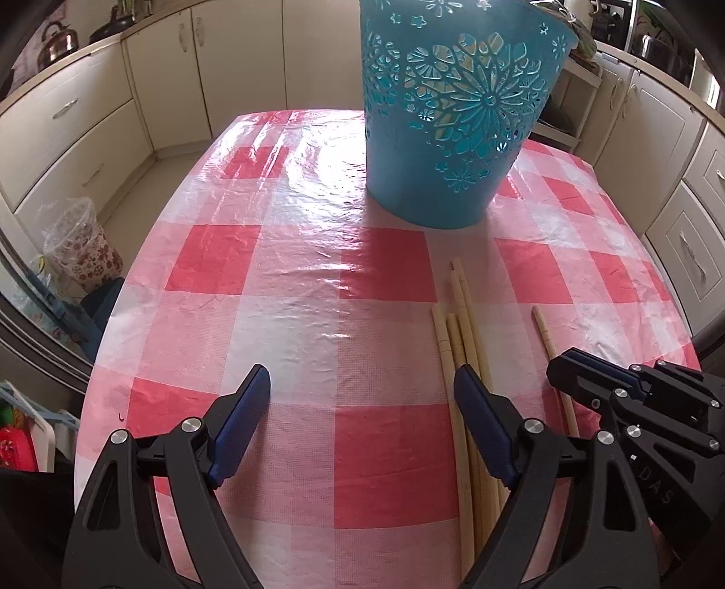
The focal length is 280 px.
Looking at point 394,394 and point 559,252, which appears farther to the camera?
point 559,252

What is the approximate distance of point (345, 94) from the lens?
865 millimetres

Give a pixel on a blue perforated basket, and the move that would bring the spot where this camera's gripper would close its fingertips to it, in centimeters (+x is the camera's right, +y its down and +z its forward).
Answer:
(458, 118), offset (4.9, -12.2, -1.8)

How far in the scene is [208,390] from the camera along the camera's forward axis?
0.371ft

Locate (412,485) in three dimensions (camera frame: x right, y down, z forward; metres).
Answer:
(0.022, 0.081, 0.097)

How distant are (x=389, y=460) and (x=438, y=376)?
0.152ft

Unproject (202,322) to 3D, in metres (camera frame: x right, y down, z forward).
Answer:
(-0.085, 0.015, 0.133)

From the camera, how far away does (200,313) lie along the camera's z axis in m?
0.135

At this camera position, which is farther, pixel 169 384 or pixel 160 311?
pixel 160 311

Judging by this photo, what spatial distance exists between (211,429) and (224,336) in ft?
0.221

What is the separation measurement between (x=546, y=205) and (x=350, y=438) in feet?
0.864

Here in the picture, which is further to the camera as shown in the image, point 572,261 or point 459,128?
point 572,261

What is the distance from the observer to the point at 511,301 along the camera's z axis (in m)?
0.155

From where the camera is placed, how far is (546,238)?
0.628 ft

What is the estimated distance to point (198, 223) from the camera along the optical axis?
0.172m

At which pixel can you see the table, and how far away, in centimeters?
(290, 281), 15.2 centimeters

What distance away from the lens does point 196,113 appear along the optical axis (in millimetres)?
865

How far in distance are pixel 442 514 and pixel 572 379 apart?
0.090 metres

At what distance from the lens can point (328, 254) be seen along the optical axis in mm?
165

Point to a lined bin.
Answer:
(82, 245)
